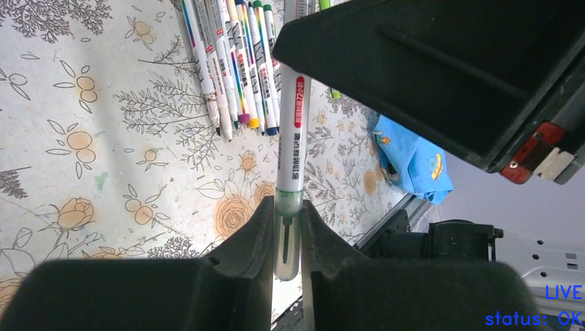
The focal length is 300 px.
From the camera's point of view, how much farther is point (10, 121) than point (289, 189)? 3.8 centimeters
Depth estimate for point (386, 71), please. 9.9 centimeters
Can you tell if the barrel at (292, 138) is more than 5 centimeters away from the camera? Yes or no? yes
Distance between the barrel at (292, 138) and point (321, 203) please 25.3 centimeters
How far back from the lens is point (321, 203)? 35.8 centimeters
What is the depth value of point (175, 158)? 22.3 centimeters
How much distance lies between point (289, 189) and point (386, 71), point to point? 5.6 centimeters
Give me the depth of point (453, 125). 9.6 centimeters
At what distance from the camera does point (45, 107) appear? 16.7 centimeters
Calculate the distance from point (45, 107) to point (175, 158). 8.1 centimeters
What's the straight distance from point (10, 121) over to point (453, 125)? 21.1 centimeters
